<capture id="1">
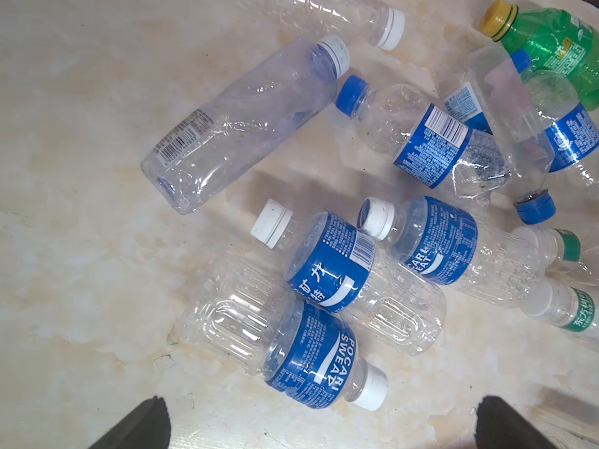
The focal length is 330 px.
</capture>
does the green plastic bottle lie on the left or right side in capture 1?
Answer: Right.
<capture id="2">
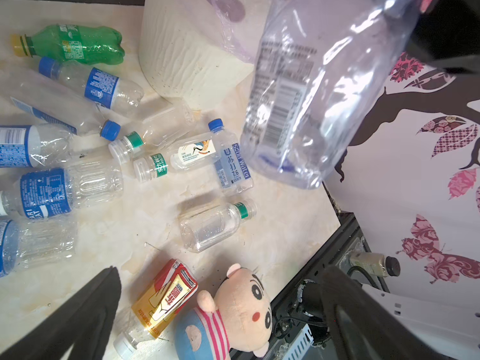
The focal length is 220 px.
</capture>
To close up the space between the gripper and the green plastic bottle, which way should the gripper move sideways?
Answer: Left.
